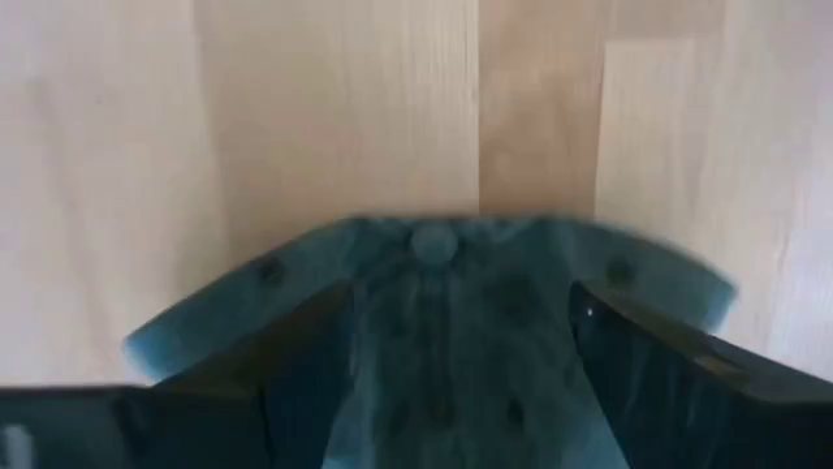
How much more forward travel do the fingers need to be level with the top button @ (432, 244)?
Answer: 3.3cm.
